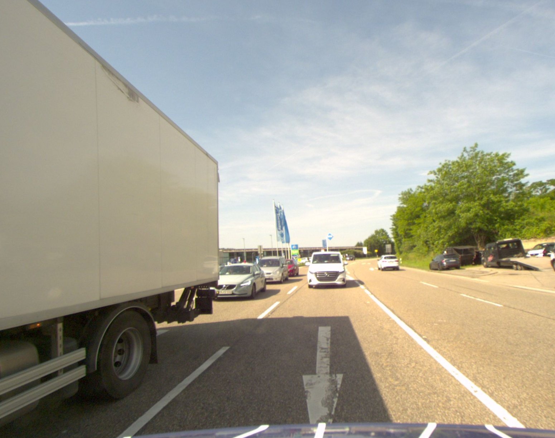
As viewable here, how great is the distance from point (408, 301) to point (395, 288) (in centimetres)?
481

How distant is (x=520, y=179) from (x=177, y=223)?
35443mm

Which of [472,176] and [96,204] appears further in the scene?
[472,176]

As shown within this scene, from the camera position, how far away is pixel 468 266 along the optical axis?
92.7ft

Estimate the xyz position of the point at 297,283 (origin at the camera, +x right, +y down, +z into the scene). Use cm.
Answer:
(142, 415, 2039)

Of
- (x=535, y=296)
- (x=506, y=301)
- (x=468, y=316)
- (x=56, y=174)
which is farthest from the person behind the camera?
(x=535, y=296)

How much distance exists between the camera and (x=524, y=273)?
730 inches

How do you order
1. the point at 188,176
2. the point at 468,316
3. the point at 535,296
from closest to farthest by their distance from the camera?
the point at 188,176, the point at 468,316, the point at 535,296

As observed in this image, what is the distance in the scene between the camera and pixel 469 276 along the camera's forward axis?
19.6 metres

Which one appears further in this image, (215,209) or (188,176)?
(215,209)

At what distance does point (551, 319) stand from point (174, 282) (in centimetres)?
884

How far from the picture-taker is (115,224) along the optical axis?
3.86 metres

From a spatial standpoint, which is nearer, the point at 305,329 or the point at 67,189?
the point at 67,189

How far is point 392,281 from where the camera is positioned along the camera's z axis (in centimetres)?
1892

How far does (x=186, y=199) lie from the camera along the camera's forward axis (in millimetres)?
5694

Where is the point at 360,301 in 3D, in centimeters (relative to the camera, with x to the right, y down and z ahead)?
(317, 307, 1159)

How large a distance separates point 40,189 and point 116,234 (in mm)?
994

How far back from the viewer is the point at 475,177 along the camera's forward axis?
104 ft

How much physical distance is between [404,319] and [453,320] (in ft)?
3.96

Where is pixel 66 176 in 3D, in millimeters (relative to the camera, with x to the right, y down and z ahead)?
(-1809, -337, 3240)

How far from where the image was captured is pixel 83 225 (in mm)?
3369

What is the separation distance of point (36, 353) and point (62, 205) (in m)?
1.44

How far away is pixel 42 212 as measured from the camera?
2.94m
